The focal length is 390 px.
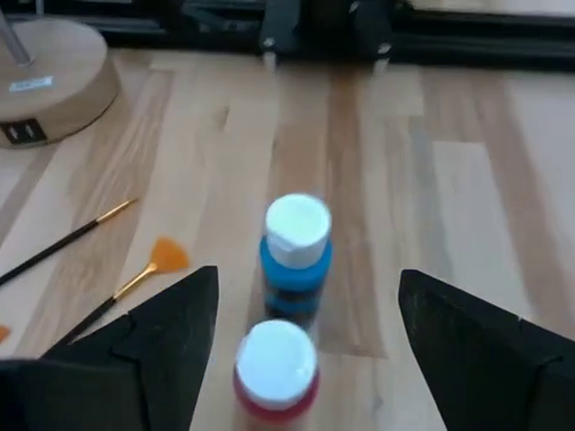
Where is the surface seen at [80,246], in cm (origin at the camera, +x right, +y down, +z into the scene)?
(-14.4, 2.1, 26.4)

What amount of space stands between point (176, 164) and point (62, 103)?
0.104 meters

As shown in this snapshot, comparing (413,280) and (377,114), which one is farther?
(377,114)

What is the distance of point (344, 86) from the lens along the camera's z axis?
1.212 feet

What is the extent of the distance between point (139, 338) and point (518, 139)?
35.8 cm

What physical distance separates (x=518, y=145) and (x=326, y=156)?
0.532ft

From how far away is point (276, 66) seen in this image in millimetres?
385

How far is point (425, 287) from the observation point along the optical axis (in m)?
0.092

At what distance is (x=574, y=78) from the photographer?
0.384m

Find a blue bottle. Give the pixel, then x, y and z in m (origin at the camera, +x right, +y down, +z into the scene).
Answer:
[296,260], at (0.004, 0.019, 0.164)

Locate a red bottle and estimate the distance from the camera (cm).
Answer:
(274,366), 12.7 cm

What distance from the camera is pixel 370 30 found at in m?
0.376

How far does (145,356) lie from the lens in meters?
0.060

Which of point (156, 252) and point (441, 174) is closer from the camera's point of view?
point (156, 252)

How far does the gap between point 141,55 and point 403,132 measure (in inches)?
10.66

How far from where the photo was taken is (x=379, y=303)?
0.246 meters

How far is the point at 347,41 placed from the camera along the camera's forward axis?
1.205ft

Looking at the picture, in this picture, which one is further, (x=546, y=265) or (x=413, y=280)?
(x=546, y=265)

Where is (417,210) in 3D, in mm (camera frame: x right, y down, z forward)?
(95, -4, 288)
